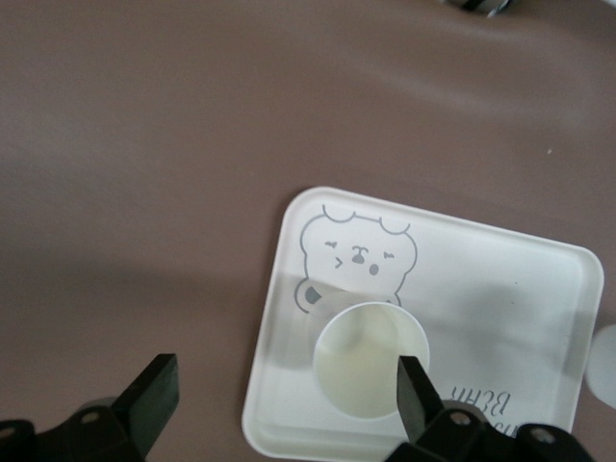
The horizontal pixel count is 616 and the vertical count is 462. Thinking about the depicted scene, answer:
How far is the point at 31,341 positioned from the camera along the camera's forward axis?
271 millimetres

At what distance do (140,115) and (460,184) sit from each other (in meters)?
0.268

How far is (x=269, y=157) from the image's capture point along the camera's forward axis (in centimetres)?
29.7

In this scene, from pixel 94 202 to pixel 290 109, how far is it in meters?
0.164

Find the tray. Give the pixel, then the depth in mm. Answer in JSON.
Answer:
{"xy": [539, 299], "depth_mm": 344}

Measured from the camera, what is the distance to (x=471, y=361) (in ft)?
1.098

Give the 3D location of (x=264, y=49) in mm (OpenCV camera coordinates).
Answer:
(-37, -146, 292)

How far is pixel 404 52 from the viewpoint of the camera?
0.313 meters

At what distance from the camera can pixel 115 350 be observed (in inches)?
11.12

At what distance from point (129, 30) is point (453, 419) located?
0.317 meters

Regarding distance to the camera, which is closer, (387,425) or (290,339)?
(290,339)

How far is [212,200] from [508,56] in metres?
0.289

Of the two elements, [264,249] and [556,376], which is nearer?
[264,249]

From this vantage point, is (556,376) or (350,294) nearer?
(350,294)

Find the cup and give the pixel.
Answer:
(366, 376)

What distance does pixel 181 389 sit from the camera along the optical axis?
0.960ft

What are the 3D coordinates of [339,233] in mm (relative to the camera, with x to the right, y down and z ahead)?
(23, -1, 306)

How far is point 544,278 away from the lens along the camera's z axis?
0.344 metres

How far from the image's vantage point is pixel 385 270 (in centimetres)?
31.5
